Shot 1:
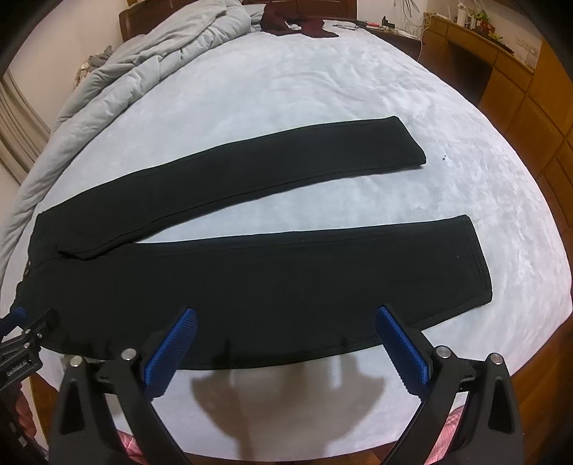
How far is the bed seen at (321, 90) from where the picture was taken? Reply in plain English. The distance between the lens and the bed seen at (321, 90) is 40.1 centimeters.
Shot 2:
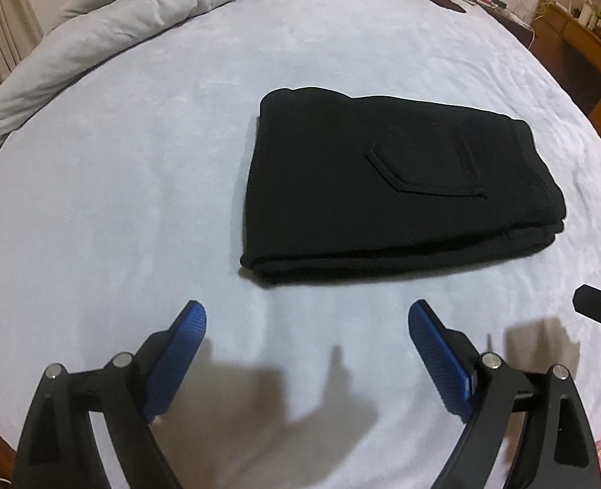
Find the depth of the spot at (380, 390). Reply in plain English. From the lens, the spot at (380, 390) is about 17.0 centimeters away.
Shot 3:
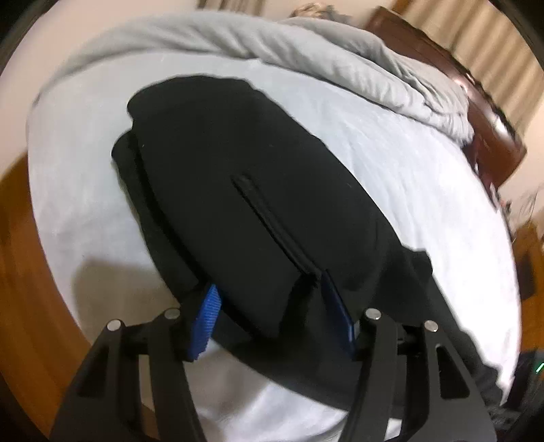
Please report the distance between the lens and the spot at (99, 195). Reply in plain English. The spot at (99, 195) sits 15.3 centimeters from the camera.
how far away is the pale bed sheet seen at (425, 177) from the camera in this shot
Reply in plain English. The picture puts the pale bed sheet seen at (425, 177) at a depth of 41.6 centimeters.
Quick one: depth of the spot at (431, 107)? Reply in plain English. The spot at (431, 107) lies at roughly 65.2 centimeters from the camera.
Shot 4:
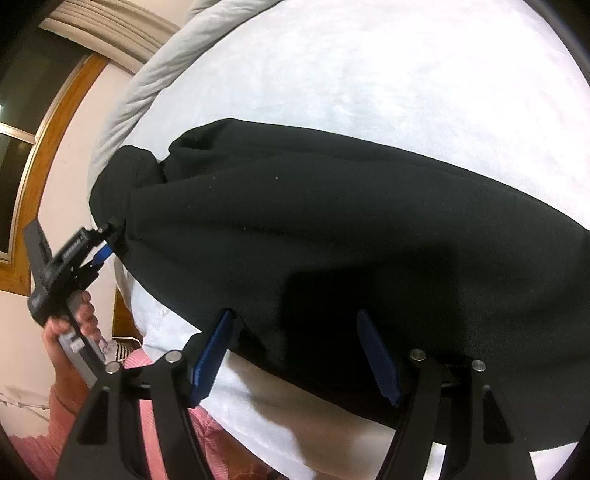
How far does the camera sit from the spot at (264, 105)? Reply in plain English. Along the camera's viewing axis, the spot at (264, 105) is 21.1 centimeters out.
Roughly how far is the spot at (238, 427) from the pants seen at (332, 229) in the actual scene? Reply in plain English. The straight-line distance between the spot at (238, 427) and the pants seen at (332, 229) is 17.8 centimeters.
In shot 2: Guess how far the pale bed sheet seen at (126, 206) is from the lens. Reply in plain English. Looking through the camera, the pale bed sheet seen at (126, 206) is about 23.5 centimeters away.
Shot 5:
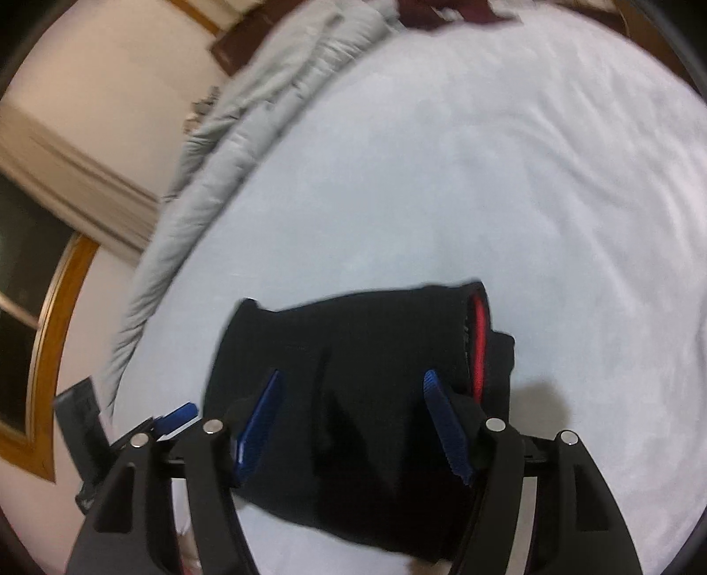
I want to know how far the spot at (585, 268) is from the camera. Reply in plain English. The distance from the camera to the spot at (585, 268) comes out to 12.4 centimeters.
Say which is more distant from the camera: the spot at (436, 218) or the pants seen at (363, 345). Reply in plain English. Between the spot at (436, 218) and the pants seen at (363, 345), the one lying at greater depth is the spot at (436, 218).
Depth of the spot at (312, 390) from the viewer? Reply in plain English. Seen from the camera, the spot at (312, 390) lies at a depth of 16.6 centimeters.
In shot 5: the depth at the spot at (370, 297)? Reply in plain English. The camera is separated from the spot at (370, 297) by 17.4 centimeters.
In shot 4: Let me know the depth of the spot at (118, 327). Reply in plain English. The spot at (118, 327) lies at roughly 118.0 centimeters from the camera.
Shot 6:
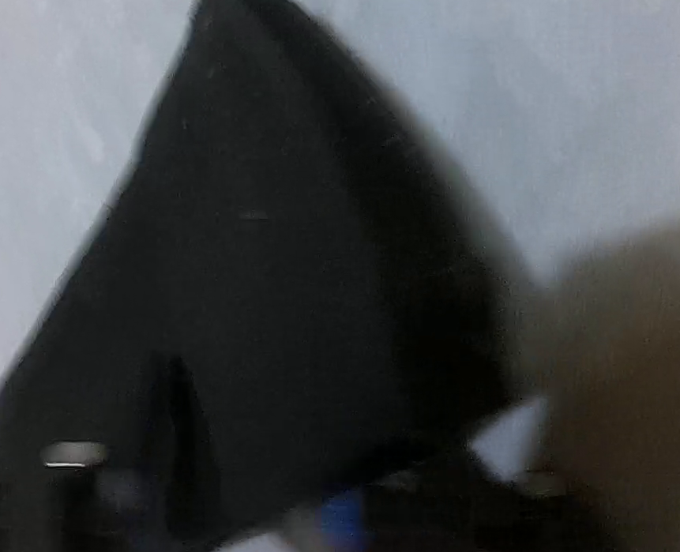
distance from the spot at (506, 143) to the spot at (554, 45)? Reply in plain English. The vector from the spot at (506, 143) to the spot at (554, 45) has a length of 2.3 centimeters.
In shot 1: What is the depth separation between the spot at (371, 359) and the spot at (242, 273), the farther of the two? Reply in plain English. Measured from the camera, the spot at (242, 273) sits behind the spot at (371, 359) by 4.6 centimeters.
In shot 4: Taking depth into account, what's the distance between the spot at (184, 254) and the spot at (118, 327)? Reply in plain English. Taking depth into account, the spot at (184, 254) and the spot at (118, 327) are 160.7 centimeters apart.
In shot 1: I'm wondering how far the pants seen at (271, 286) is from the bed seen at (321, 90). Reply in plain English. Taking depth into account, the bed seen at (321, 90) and the pants seen at (271, 286) are 44.2 centimeters apart.
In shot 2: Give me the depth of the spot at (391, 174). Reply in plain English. Relative to the camera, the spot at (391, 174) sits at a depth of 20.9 centimeters.
